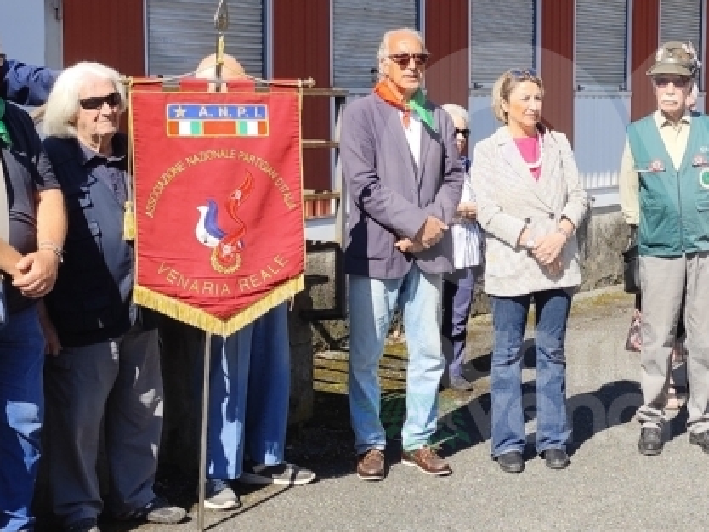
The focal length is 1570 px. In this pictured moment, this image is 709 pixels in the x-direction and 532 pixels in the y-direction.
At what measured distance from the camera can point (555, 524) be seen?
234 inches

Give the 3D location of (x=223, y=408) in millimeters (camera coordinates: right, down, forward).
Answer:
(-504, 562, 6352)

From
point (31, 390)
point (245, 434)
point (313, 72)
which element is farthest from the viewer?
point (313, 72)

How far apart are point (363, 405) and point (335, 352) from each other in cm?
305

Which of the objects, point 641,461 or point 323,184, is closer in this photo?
point 641,461

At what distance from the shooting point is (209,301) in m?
5.99

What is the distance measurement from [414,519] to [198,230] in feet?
4.49

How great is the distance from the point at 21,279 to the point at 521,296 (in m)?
2.31

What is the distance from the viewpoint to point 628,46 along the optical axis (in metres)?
14.1

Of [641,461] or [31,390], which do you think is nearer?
[31,390]

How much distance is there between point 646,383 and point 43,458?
269 centimetres

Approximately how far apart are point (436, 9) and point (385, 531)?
21.1 feet

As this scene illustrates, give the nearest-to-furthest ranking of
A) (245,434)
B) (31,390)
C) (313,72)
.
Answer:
(31,390) → (245,434) → (313,72)

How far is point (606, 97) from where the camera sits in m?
14.0

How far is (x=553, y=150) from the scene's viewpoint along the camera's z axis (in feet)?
22.3

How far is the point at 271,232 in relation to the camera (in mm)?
6181

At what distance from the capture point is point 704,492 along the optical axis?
6.35 metres

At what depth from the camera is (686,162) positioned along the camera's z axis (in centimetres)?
689

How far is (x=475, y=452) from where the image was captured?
23.5 feet

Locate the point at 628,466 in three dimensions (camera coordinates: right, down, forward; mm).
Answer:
(1191, 881, 6803)

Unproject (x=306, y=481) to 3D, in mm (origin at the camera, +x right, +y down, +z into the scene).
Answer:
(-189, 891, 6613)

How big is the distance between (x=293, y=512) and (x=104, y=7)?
3979 millimetres

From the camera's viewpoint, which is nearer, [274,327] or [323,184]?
[274,327]
